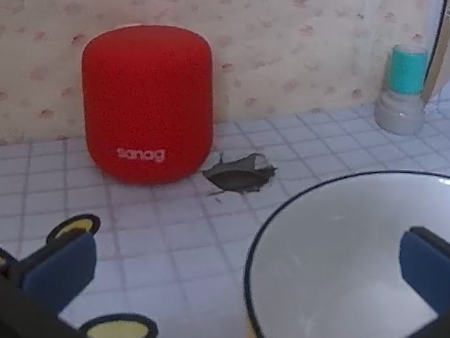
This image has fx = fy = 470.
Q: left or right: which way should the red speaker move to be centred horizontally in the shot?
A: Right
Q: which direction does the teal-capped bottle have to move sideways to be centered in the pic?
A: Left
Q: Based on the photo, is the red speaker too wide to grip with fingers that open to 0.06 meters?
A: Yep
